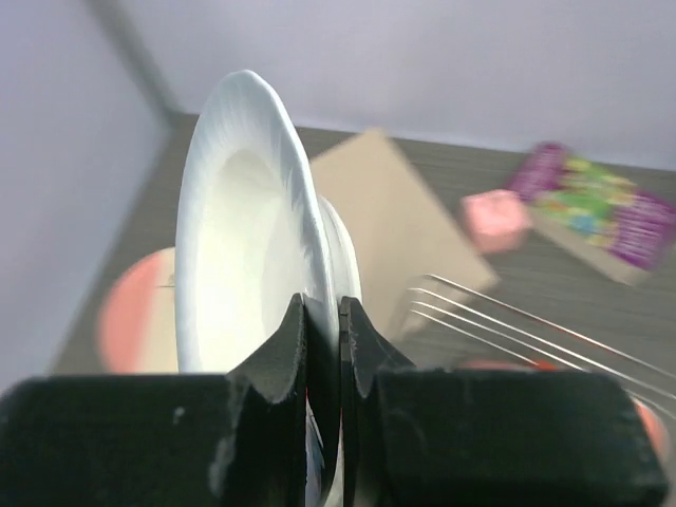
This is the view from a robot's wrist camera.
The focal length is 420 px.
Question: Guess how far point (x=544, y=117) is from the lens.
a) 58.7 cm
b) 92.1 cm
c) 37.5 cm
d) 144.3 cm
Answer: a)

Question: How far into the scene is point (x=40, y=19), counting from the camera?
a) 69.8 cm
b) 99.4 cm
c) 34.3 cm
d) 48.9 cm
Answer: d)

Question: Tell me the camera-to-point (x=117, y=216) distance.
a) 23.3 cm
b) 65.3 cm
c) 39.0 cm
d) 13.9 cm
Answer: b)

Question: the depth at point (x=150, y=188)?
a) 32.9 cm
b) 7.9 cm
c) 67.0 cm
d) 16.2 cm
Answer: c)

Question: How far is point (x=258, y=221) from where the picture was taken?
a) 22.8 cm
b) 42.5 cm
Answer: a)

